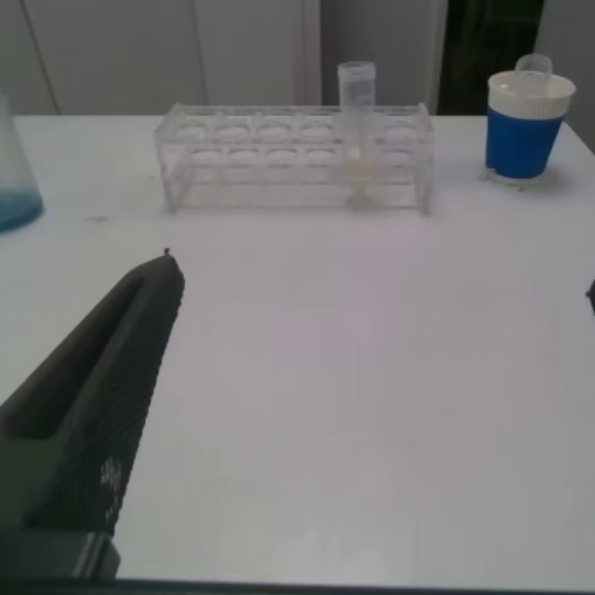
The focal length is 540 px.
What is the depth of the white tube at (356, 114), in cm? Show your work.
Real size: about 12.3 cm
Edge pixels: (356, 61), (358, 207)
Size in pixels = sqrt((358 - 356)^2 + (207 - 61)^2) = 146 px
Depth = focal length * real size / size in pixels = 540 * 12.3 / 146 = 45.5 cm
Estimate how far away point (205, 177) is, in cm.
51.2
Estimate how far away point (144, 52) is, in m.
1.316
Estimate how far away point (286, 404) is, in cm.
31.9
